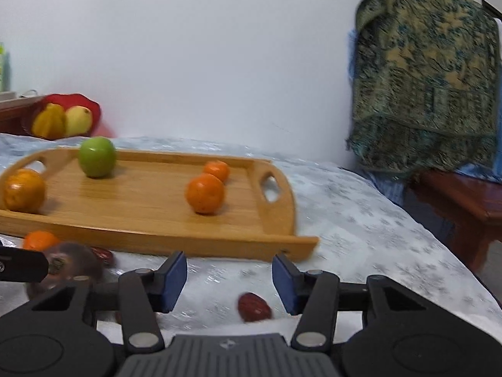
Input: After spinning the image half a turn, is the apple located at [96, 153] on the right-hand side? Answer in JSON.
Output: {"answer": "yes"}
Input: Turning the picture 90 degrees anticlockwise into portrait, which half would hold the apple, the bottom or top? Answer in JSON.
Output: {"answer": "bottom"}
